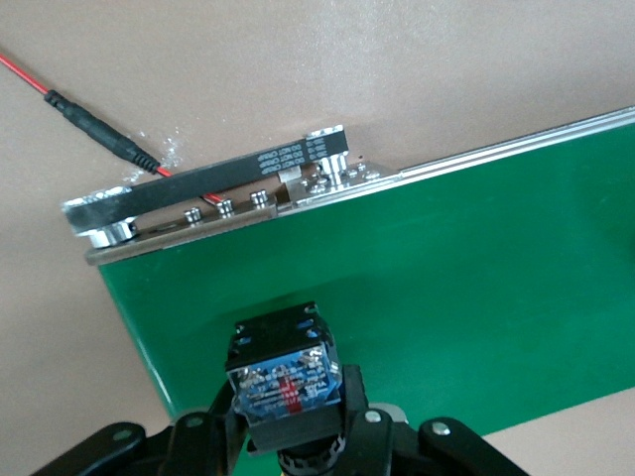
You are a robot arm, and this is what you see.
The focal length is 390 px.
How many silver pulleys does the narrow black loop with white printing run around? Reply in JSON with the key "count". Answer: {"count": 2}
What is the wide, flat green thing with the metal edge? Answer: A conveyor belt
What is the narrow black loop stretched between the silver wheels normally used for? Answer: It carries turning motion from one wheel to the other.
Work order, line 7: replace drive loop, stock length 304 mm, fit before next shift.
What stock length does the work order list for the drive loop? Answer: The work order lists a stock length of 304 mm.
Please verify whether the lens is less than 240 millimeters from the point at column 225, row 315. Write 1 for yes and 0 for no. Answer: 1
